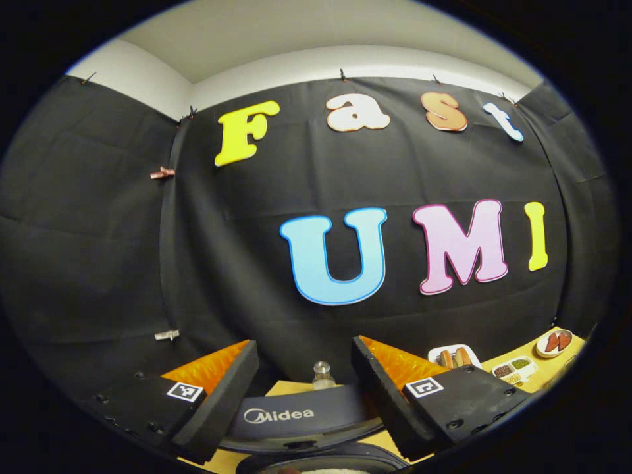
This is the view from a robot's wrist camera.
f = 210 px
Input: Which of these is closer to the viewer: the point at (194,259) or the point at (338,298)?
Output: the point at (338,298)
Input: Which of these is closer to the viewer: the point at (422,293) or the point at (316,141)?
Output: the point at (422,293)
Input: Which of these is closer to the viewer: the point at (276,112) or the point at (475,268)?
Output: the point at (475,268)
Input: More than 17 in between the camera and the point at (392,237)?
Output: yep
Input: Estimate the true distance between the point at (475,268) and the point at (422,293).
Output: around 8.5 in
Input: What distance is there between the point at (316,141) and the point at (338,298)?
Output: around 23.5 in
